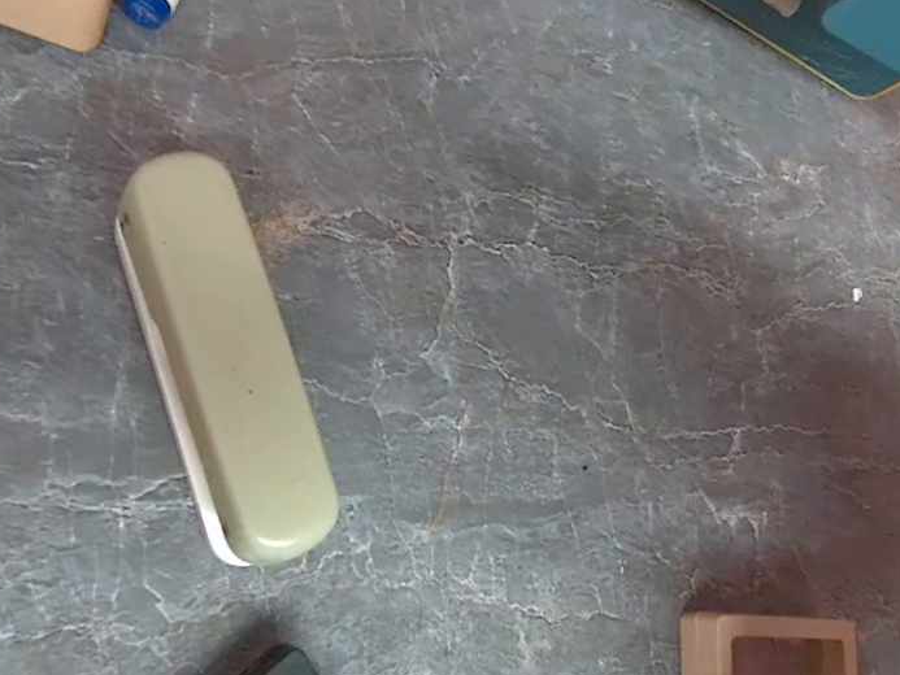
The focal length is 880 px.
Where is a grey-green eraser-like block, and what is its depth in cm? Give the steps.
Position in the image: (208, 310)
Opposite edges: (159, 157), (286, 559)
Apparent span = sqrt((286 - 159)**2 + (559 - 157)**2) = 422 px
Actual span ~ 10.4 cm
Distance from the camera = focal length * actual span / apparent span = 880 * 10.4 / 422 = 21.7 cm
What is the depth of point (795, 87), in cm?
42.2
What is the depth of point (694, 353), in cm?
35.3
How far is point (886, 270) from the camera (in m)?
0.42
